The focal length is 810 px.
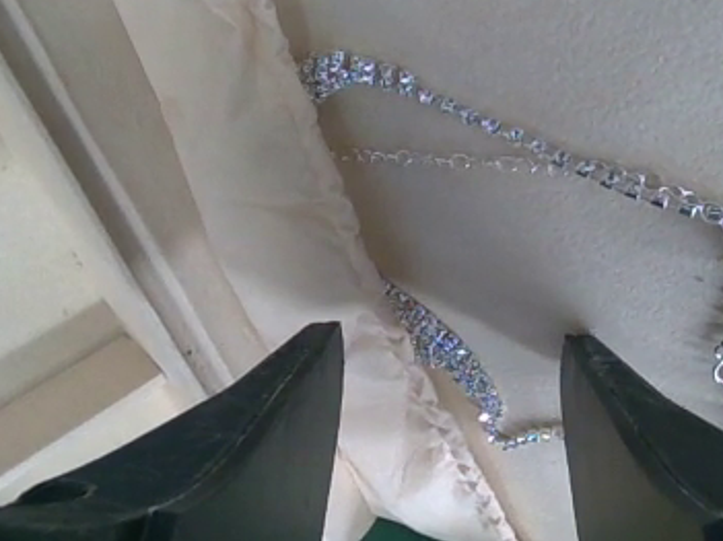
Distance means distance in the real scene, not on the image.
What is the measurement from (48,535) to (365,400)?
0.14m

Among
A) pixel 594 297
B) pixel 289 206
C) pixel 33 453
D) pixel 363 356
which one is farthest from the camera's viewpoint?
pixel 33 453

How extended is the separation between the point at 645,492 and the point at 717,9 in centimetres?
5.7

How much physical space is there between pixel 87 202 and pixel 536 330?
9.2cm

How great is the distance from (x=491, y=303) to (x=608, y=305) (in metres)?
0.03

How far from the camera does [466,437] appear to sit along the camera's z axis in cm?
18.3

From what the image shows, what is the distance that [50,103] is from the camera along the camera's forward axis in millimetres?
160

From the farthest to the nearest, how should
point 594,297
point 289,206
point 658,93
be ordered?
point 289,206 → point 594,297 → point 658,93

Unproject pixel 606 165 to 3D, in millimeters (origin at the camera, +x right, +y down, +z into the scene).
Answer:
(36, -15, 115)

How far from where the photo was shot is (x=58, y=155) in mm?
161

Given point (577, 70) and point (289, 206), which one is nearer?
point (577, 70)

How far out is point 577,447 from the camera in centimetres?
12.1

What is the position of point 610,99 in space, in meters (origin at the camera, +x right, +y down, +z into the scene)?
(0.035, -0.024, 0.108)

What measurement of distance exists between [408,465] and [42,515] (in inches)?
5.37

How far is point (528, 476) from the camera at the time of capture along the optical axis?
0.18 metres

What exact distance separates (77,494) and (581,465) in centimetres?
7.3

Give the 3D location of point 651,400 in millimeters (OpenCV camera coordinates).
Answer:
(38, 17, 102)

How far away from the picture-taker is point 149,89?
16.9 centimetres

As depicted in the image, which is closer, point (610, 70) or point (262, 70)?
point (610, 70)

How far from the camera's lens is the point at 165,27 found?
0.500 ft

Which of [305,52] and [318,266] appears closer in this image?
[305,52]

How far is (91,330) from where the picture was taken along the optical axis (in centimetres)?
23.3

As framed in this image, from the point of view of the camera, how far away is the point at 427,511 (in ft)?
0.67
